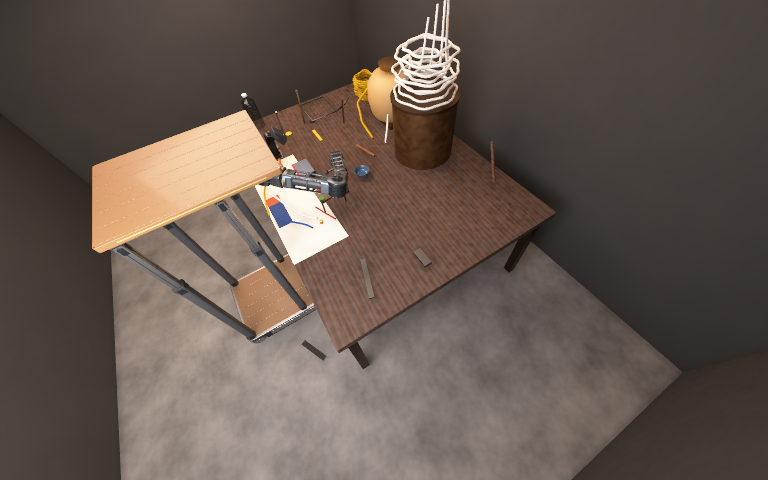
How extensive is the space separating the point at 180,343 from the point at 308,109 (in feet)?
7.541

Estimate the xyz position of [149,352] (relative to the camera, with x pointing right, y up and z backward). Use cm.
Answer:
(-185.3, -88.9, -229.1)

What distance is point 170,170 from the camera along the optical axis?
4.337ft

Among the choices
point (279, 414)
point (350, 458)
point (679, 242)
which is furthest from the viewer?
point (279, 414)

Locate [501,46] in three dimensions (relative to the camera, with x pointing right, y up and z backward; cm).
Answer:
(78.5, 129.2, -193.6)

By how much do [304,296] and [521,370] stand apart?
167.6 cm

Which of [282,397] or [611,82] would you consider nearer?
[611,82]

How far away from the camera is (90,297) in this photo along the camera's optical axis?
7.752 feet

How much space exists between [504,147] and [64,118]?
13.102 feet

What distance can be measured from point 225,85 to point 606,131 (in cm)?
356.2

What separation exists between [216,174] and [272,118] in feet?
5.564

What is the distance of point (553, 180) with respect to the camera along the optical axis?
6.839ft

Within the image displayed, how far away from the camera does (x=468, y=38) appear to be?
7.006 ft

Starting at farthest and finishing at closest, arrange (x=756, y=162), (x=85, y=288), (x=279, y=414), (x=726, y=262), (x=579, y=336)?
1. (x=85, y=288)
2. (x=579, y=336)
3. (x=279, y=414)
4. (x=726, y=262)
5. (x=756, y=162)

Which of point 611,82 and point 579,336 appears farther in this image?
point 579,336

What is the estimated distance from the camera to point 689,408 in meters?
1.483

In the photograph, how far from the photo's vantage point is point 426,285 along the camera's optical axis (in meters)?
1.625

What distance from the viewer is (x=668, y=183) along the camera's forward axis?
1.492m

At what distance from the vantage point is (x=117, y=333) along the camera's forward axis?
240.4 cm

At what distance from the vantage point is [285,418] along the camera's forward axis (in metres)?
1.957

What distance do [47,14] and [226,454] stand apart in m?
3.551

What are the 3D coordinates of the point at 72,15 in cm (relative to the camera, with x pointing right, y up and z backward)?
(-250.1, 180.2, -232.8)

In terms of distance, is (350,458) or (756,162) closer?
(756,162)
